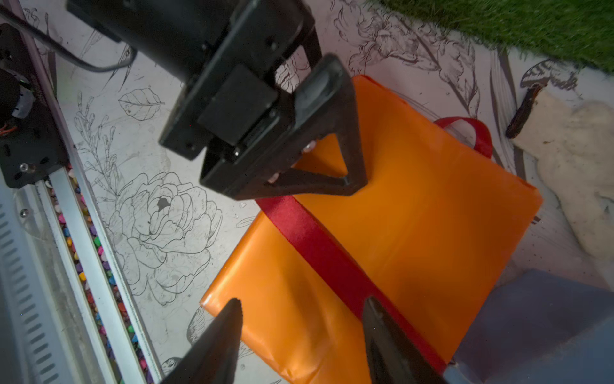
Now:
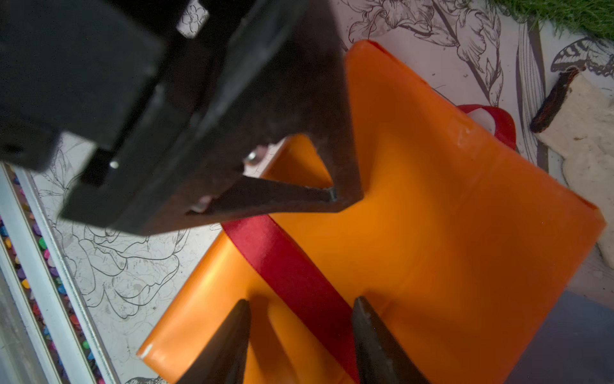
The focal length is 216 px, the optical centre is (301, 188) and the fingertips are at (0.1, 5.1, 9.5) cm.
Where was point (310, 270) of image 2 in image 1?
[330, 240]
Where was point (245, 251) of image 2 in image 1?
[277, 224]
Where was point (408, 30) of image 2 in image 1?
[397, 59]
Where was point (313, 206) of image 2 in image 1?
[333, 189]
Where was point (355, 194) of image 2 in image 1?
[362, 179]
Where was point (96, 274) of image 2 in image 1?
[140, 267]
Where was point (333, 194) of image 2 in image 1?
[346, 180]
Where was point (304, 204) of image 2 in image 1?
[327, 186]
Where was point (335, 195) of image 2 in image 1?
[348, 180]
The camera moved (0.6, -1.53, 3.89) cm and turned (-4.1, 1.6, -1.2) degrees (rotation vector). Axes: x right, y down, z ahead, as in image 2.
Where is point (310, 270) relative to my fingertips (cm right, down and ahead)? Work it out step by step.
Match in image 1: (330, 240)
Lens distortion: small
Without the rotation = (330, 240) rotated by (4.1, -1.6, 1.2) degrees = (323, 224)
Disparity in y = 224 - 270 = -46 px
Pixels from centre = 224 - 188 = 36 px
Depth = (focal length × move down - pixels from centre × move ahead) / disparity = (216 × (-1.53) - 36 × 3.89) / (-46) = (-330.48 - 140.04) / (-46) = -470.52 / (-46) = 10.2 cm
Right of the camera ≈ 0.4 cm
Down from the camera ≈ 3.6 cm
Offset = (right, down, depth) - fingertips = (0.4, 3.6, 10.2) - (0.1, 5.1, 9.5) = (0.3, -1.5, 0.7) cm
Between the fingers? maybe
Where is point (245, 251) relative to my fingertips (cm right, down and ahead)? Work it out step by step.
Match in image 1: (277, 224)
Lens distortion: small
Without the rotation = (277, 224) rotated by (4.1, -1.6, 1.2) degrees = (271, 208)
Disparity in y = 208 - 251 = -43 px
Pixels from centre = 208 - 188 = 20 px
Depth = (focal length × move down - pixels from centre × move ahead) / disparity = (216 × (-1.53) - 20 × 3.89) / (-43) = (-330.48 - 77.8) / (-43) = -408.28 / (-43) = 9.5 cm
Right of the camera ≈ -2.5 cm
Down from the camera ≈ 2.6 cm
Offset = (right, down, depth) - fingertips = (-2.5, 2.6, 9.5) - (0.1, 5.1, 9.5) = (-2.6, -2.5, 0.0) cm
Between the fingers? no
